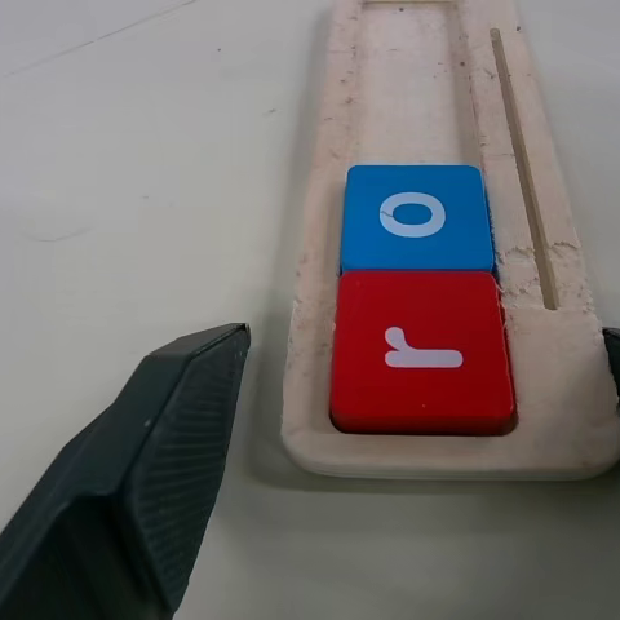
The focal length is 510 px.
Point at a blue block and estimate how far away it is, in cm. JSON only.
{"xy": [410, 216], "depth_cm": 10.0}
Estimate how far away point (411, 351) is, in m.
0.09
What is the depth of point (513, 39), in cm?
14.7
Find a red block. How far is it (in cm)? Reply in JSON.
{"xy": [419, 364], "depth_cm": 8.5}
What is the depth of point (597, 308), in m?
0.11
